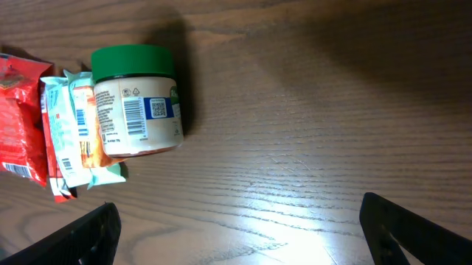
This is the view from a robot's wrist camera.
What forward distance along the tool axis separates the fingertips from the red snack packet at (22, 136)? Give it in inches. 7.3
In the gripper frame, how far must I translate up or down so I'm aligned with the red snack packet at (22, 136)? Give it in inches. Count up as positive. -2.1
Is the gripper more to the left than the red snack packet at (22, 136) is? Nope.
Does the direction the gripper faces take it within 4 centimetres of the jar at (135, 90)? Nope.
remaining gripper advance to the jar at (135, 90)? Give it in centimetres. 10.4
